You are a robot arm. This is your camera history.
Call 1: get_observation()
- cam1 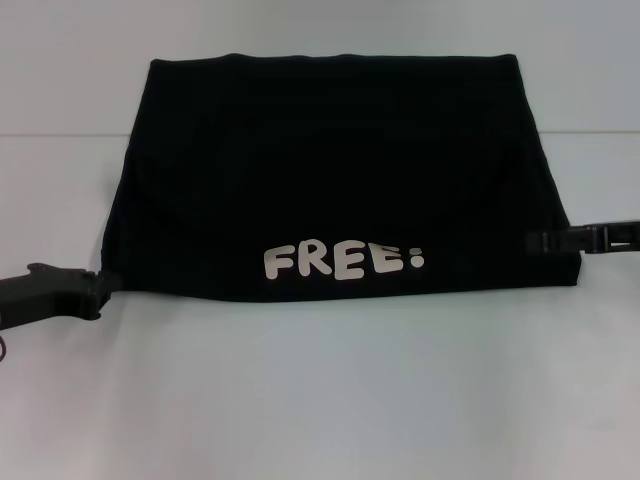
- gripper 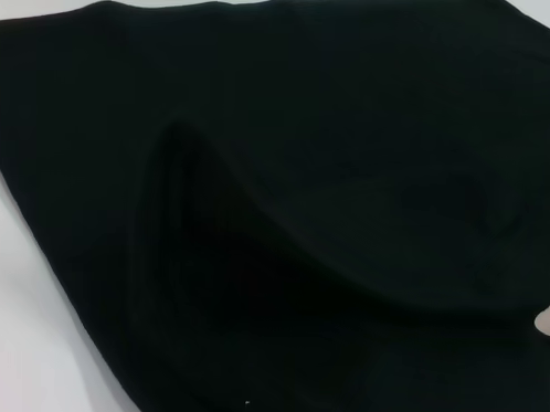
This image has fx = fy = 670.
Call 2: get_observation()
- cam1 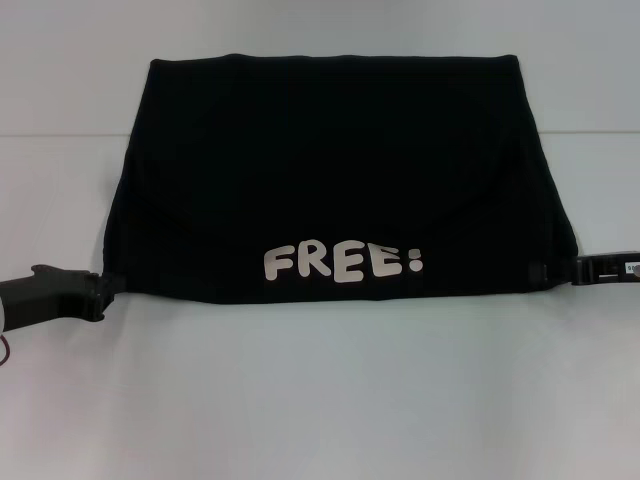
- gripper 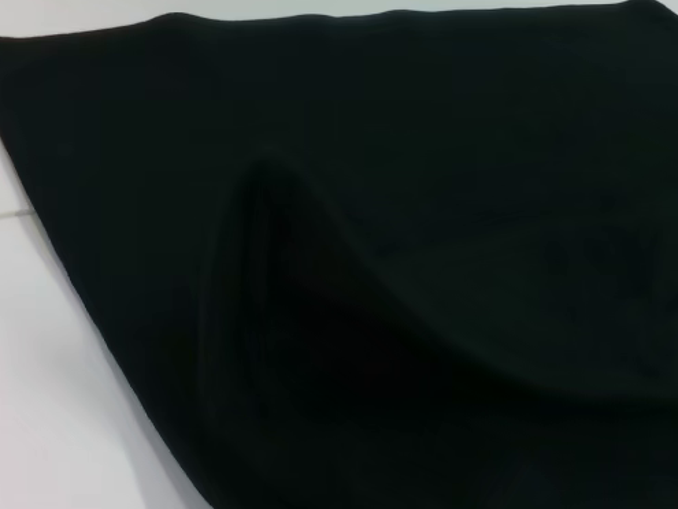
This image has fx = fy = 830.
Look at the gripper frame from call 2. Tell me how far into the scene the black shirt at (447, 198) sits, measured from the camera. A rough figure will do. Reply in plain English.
Somewhere near 16 inches.

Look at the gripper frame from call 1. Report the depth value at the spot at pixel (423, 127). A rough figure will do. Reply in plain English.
Depth: 18 inches.

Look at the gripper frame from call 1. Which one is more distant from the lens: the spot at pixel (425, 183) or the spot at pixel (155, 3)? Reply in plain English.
The spot at pixel (155, 3), it's more distant.

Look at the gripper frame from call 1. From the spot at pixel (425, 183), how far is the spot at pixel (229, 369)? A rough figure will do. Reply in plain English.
About 7 inches, straight-line.

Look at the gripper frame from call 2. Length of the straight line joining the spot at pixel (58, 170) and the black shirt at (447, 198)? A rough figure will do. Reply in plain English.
Roughly 7 inches in a straight line.

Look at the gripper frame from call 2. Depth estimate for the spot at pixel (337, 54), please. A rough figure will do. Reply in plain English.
About 20 inches from the camera.

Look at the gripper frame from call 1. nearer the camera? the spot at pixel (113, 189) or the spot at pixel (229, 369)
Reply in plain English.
It's the spot at pixel (229, 369).

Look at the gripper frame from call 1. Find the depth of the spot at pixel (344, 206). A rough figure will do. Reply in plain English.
Maybe 14 inches.

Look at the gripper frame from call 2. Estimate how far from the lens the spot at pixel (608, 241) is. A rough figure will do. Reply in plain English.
Roughly 15 inches.

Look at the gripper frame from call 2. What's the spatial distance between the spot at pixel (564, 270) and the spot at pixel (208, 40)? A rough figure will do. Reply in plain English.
Approximately 10 inches.

